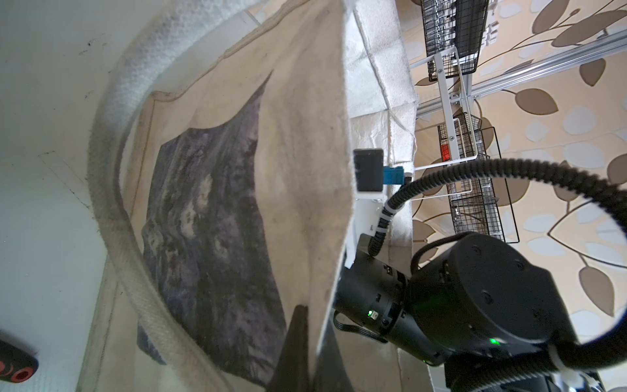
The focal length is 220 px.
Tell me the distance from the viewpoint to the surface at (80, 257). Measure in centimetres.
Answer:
21.7 cm, roughly.
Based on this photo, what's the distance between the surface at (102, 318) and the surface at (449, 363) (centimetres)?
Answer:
About 32.2 cm apart.
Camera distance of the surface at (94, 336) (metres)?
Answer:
The surface at (94, 336) sits about 0.215 m away.
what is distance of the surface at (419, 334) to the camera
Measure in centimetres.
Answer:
Maybe 17.5 cm.
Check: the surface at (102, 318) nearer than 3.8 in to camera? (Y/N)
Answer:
N
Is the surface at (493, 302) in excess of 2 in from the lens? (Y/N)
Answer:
Y
